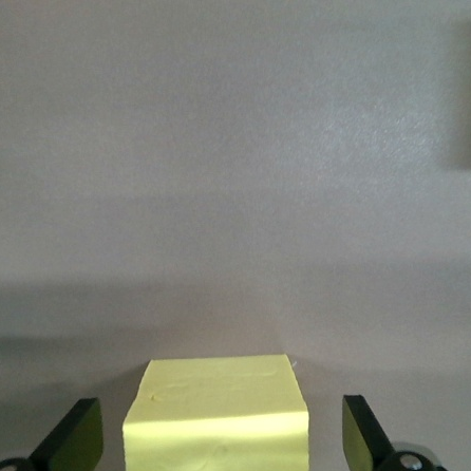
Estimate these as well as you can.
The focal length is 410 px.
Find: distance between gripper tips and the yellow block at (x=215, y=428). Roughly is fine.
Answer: 4 centimeters.
